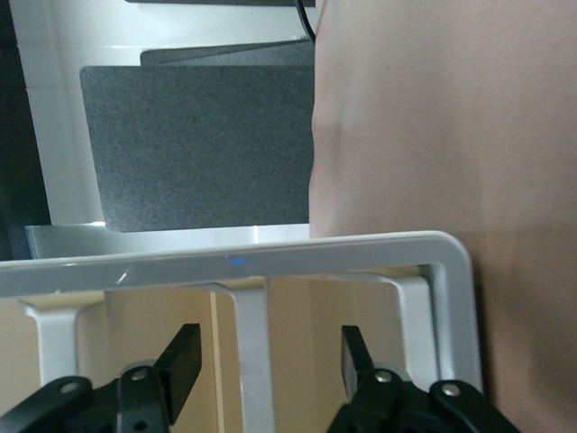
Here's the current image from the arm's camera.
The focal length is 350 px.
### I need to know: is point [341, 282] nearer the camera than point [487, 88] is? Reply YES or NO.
NO

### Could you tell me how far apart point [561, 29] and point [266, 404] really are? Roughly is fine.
approx. 6 inches

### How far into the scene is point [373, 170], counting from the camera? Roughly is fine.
approx. 10 inches

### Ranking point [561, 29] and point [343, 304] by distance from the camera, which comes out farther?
point [343, 304]

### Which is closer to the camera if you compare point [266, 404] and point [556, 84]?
point [556, 84]

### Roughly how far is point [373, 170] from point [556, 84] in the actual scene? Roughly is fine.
approx. 6 inches

